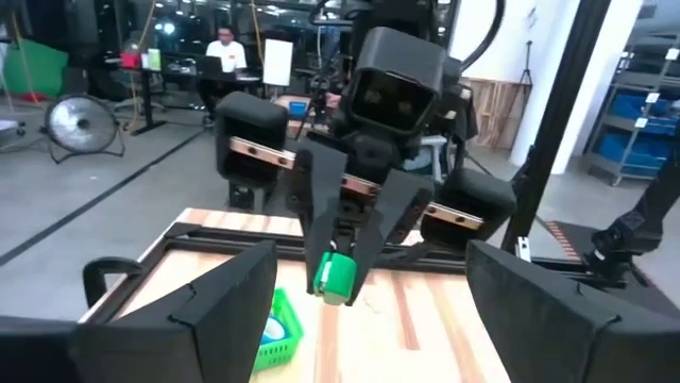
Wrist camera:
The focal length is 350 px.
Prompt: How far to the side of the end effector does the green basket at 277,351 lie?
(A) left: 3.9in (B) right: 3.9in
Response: A

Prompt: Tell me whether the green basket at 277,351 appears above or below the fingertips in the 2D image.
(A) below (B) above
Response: A

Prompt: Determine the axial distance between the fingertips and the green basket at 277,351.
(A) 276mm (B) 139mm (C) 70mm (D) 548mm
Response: A

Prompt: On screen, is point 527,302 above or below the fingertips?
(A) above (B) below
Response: B

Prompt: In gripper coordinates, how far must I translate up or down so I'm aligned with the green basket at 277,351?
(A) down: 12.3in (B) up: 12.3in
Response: A

